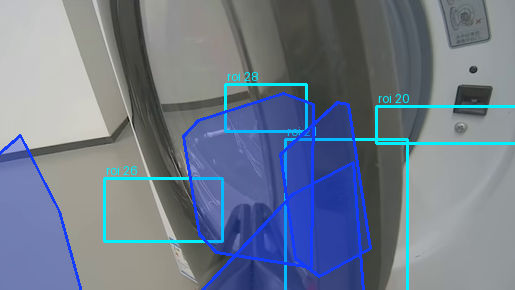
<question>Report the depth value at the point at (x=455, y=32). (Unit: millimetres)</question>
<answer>214 mm.</answer>
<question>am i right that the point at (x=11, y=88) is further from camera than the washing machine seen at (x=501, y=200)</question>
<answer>Yes.</answer>
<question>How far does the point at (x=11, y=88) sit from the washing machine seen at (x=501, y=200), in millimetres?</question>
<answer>1719 mm.</answer>
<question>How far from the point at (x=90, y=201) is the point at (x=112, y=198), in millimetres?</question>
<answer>79 mm.</answer>
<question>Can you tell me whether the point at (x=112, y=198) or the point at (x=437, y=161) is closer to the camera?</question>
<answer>The point at (x=437, y=161).</answer>
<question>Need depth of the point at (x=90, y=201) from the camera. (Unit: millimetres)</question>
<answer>1003 mm.</answer>
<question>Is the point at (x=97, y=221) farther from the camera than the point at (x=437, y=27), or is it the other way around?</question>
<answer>The point at (x=97, y=221).</answer>
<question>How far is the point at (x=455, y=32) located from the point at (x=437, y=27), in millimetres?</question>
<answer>12 mm.</answer>
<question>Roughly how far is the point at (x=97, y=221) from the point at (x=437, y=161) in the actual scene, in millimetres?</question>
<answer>911 mm.</answer>
